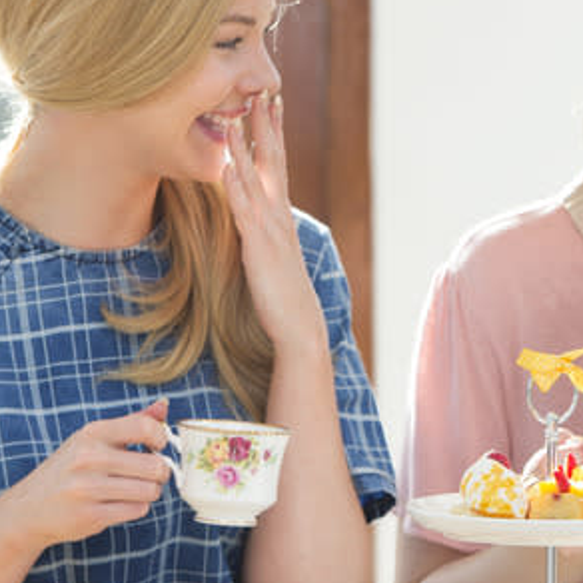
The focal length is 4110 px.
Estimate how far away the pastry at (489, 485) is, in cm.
286.9
